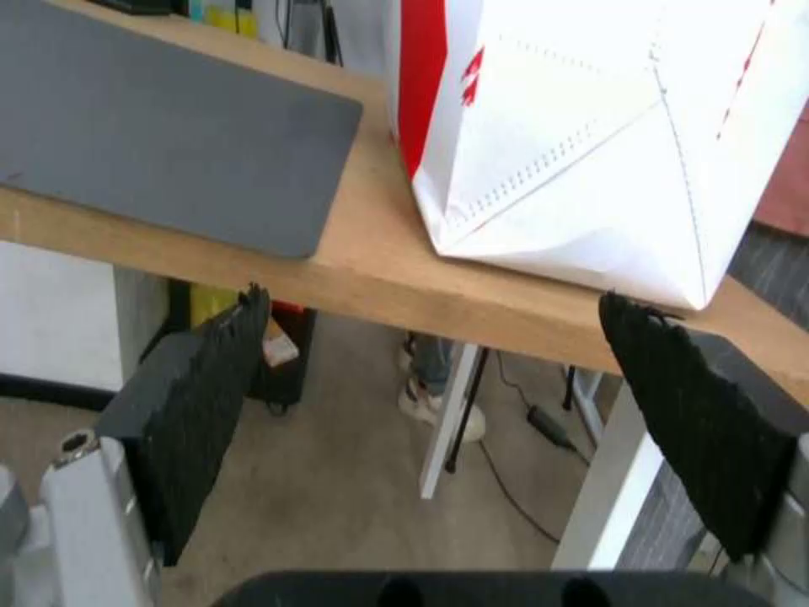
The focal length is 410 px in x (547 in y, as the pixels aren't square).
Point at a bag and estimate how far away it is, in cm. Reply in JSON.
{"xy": [591, 142], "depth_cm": 22.5}
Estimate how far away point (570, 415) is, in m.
1.54
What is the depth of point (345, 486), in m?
1.06
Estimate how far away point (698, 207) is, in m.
0.24
